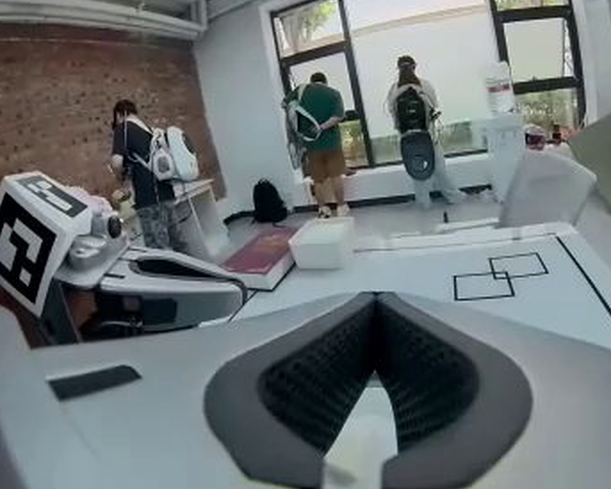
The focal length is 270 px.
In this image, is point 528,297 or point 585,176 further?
point 585,176

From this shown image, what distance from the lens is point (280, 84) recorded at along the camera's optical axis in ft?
9.96

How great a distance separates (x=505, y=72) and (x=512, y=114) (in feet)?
1.32

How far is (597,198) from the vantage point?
143.1 centimetres

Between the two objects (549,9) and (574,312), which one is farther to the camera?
(549,9)

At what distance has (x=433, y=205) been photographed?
8.494 feet

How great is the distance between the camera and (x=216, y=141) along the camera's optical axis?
3647 millimetres

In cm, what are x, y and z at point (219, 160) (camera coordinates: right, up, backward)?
(-125.1, 112.9, -378.6)

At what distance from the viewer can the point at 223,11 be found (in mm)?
2621

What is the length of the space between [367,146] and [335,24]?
1553mm

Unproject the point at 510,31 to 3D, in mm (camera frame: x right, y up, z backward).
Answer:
(2074, 2178, -1668)

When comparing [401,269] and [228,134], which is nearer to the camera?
[401,269]

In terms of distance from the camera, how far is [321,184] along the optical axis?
2862 mm

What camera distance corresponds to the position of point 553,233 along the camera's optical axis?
0.41 metres

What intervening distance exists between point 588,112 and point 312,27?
11.229 feet

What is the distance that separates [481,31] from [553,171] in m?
2.58

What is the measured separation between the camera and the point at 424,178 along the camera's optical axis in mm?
2151

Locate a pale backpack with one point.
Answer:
(180, 155)
